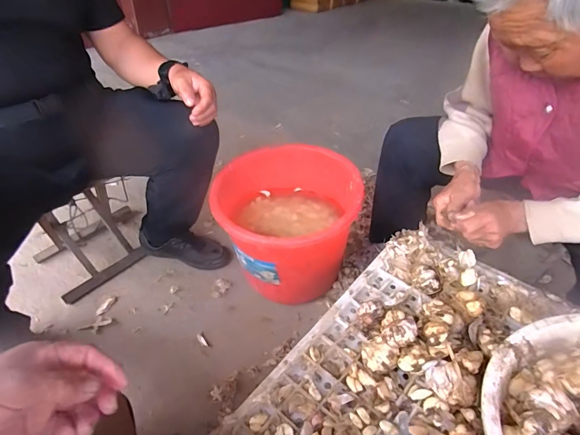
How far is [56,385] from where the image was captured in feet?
0.91

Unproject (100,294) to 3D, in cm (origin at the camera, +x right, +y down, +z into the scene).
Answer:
(-52.0, 21.1, 104.2)

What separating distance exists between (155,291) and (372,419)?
72.0cm

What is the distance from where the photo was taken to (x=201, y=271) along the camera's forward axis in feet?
3.56

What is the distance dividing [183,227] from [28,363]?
781 millimetres

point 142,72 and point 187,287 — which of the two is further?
point 187,287

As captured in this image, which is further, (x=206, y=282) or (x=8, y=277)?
(x=206, y=282)

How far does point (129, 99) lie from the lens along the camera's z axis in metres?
0.81

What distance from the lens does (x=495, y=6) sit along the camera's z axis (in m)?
0.47

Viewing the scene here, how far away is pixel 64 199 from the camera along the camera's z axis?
2.616 feet

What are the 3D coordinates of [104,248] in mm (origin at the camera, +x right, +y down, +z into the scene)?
(-573, 96, 1172)

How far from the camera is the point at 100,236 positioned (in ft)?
3.94

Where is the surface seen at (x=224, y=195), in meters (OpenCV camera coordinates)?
(-0.154, -0.053, 0.893)

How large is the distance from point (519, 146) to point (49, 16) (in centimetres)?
86.6

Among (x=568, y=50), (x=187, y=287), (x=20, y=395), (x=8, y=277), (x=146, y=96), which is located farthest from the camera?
(x=187, y=287)

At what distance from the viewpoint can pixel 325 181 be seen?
1.02 meters

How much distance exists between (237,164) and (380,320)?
23.49 inches

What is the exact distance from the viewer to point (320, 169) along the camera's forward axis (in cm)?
100.5

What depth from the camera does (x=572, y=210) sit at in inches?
22.93

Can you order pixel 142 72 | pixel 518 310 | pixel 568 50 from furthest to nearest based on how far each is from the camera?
pixel 142 72
pixel 518 310
pixel 568 50

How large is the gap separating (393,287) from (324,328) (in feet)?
0.49

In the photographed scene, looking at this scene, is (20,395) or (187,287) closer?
(20,395)

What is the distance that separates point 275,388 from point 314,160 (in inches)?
23.84
